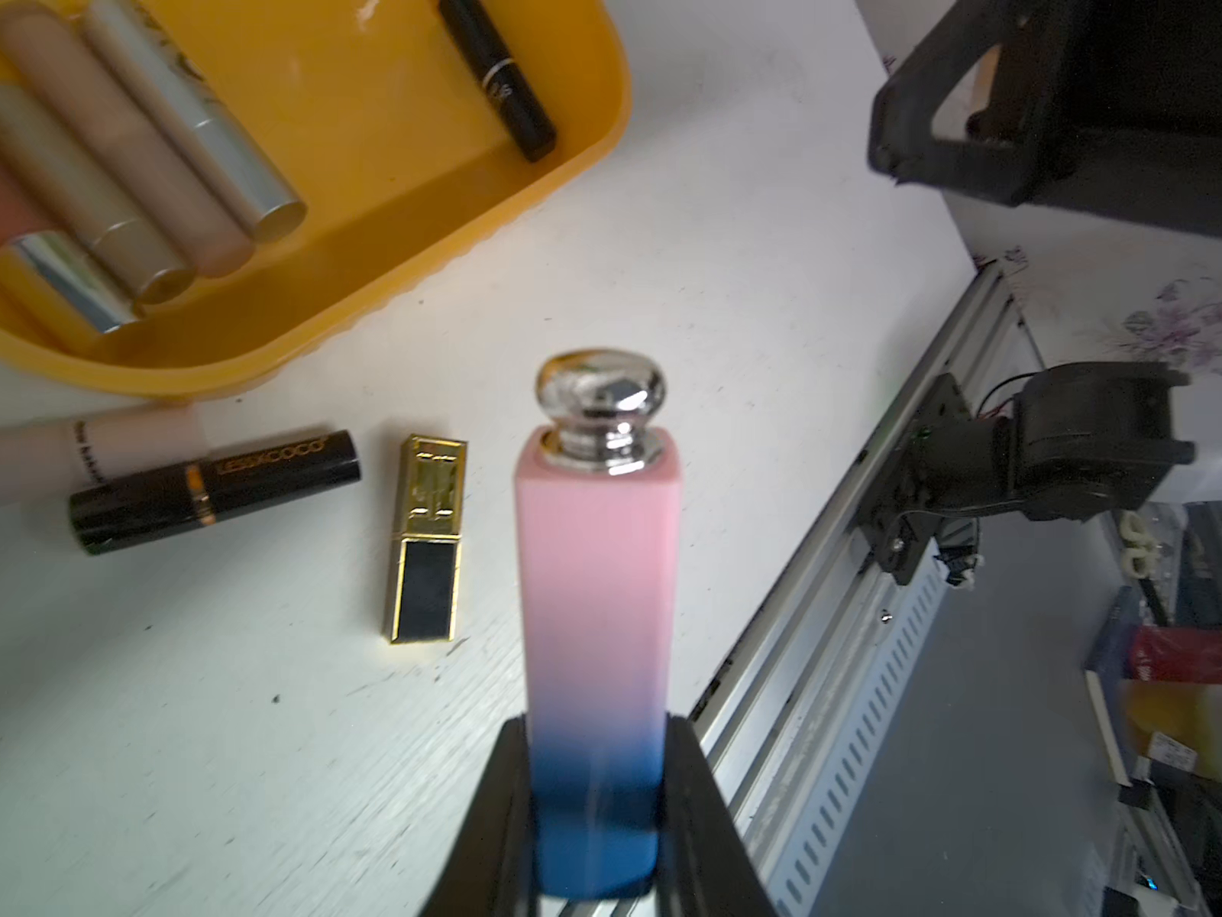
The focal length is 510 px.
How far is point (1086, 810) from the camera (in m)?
0.515
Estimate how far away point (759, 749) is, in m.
0.302
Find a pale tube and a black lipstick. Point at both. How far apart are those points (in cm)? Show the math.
Pale tube: at (58, 452), depth ~ 15.4 cm
Black lipstick: at (217, 492), depth ~ 16.9 cm
Gap across the image ~ 3.7 cm
Depth gap = 16.9 - 15.4 = 1.5 cm
Distance = sqrt(gap across the image**2 + depth gap**2) = sqrt(3.7**2 + 1.5**2) = 4.0 cm
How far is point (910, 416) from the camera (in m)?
0.442
